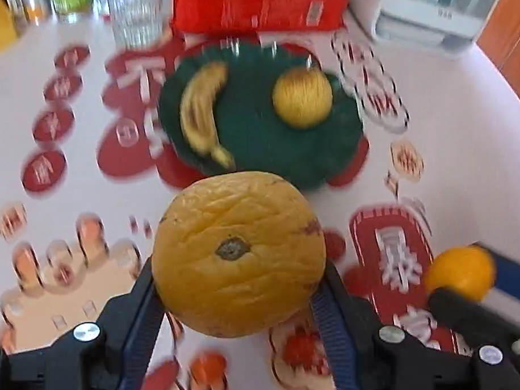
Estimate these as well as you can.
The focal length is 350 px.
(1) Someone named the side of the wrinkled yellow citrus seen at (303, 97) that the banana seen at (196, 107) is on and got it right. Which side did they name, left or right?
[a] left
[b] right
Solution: [a] left
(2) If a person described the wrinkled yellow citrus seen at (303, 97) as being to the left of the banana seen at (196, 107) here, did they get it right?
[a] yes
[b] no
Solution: [b] no
